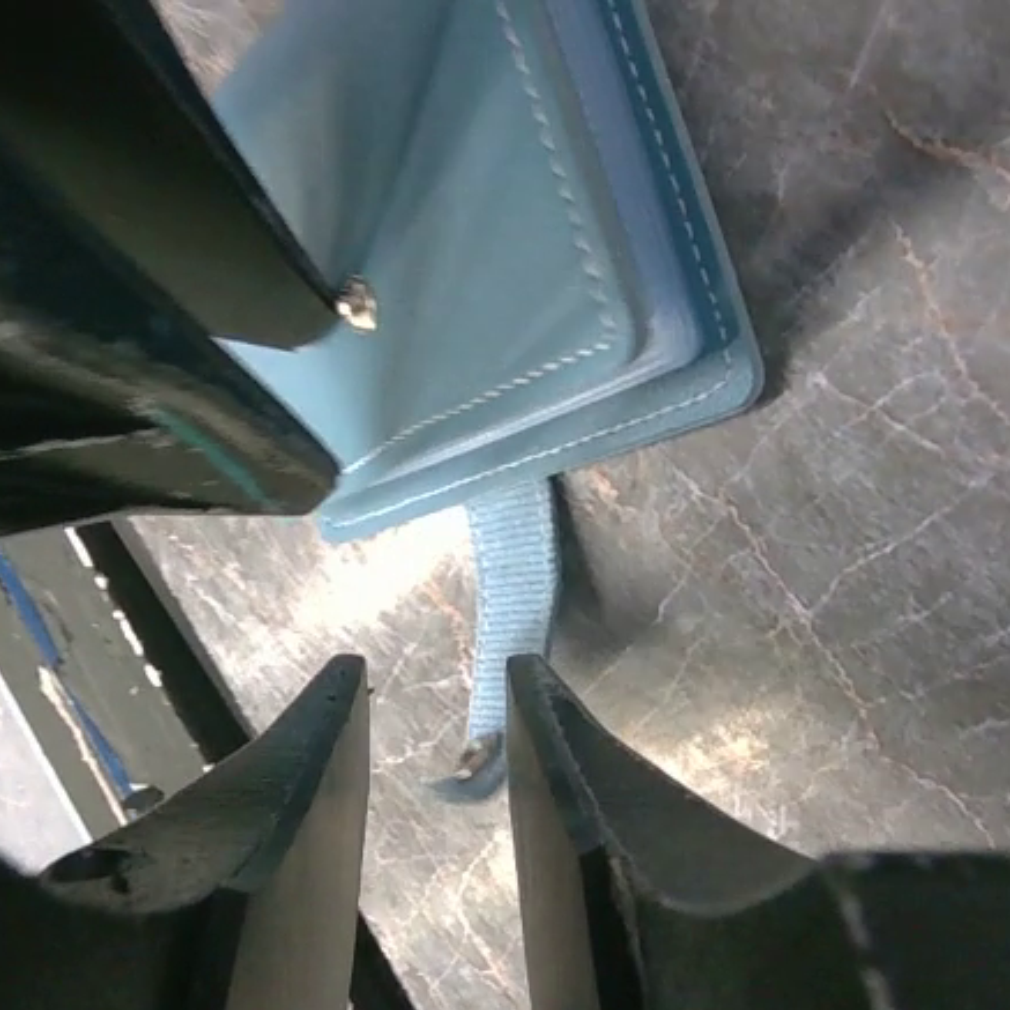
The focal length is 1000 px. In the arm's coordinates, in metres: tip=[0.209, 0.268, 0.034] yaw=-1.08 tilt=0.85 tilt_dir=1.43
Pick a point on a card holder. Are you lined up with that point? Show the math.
Card holder: at (454, 128)
Spot straight below the gripper: (541, 616)
Offset right in the picture: about -0.004 m
Offset up in the picture: about 0.076 m
Picture right, in the arm's axes = (cos(yaw), sin(yaw)) = (cos(-1.08), sin(-1.08)) = (0.471, -0.882)
Picture up, in the arm's axes = (-sin(yaw), cos(yaw)) = (0.882, 0.471)
Move = offset right * picture right + offset up * picture up = -0.004 * (0.471, -0.882) + 0.076 * (0.882, 0.471) = (0.065, 0.039) m
Target = tip + move = (0.209, 0.268) + (0.065, 0.039) = (0.274, 0.307) m
Distance to move = sqrt(0.065^2 + 0.039^2) = 0.076 m
Lined up (within 0.02 m)? 0.076 >= 0.02, so no
